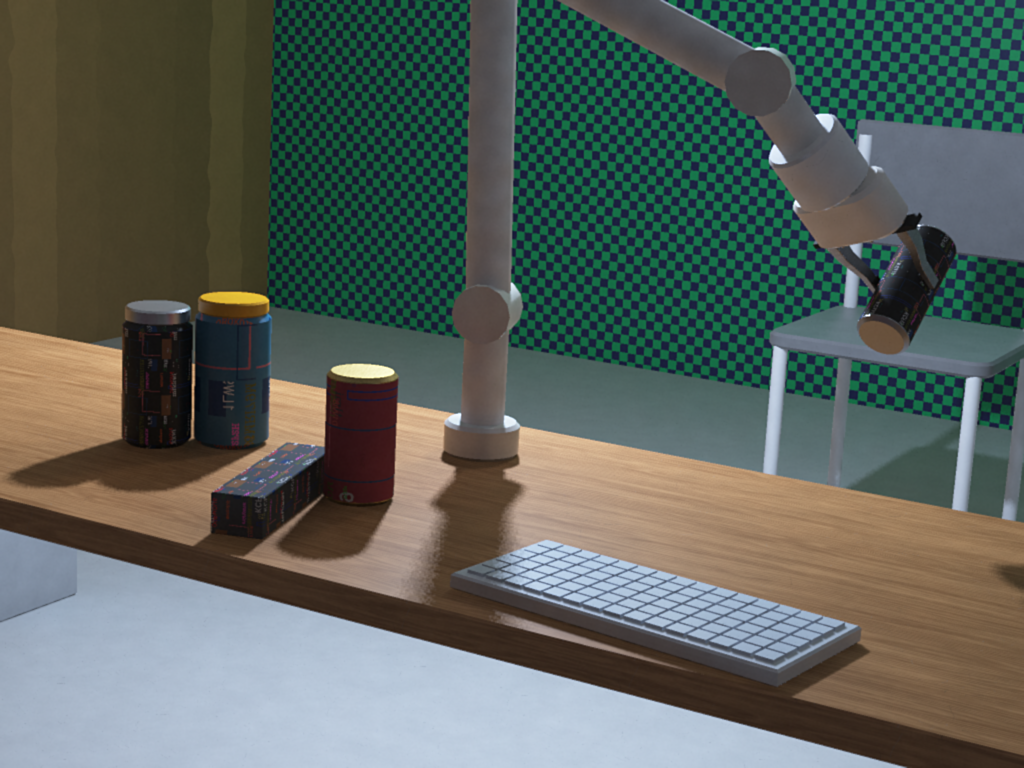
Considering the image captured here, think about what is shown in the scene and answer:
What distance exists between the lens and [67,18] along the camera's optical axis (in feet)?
16.62

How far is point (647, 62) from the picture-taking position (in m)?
5.23

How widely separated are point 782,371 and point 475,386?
5.876 ft

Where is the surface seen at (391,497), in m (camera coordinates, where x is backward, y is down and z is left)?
(-1.731, 0.106, 0.112)

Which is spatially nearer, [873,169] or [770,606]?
[770,606]

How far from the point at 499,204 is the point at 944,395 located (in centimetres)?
332.7

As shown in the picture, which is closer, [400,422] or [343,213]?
[400,422]

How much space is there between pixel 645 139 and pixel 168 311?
3556 millimetres

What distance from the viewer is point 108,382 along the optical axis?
7.044ft

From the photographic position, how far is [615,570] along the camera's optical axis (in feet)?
4.97

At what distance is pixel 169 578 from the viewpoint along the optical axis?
11.123 ft

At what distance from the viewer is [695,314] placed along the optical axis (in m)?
5.28

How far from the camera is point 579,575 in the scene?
1500 millimetres

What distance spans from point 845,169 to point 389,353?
3784 millimetres

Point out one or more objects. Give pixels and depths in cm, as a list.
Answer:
- keyboard [660, 611]: 142.5 cm
- jar [232, 370]: 186.1 cm

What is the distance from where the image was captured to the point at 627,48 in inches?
206.80

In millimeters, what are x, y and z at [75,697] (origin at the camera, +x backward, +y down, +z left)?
(-2834, 478, 666)

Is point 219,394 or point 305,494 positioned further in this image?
point 219,394
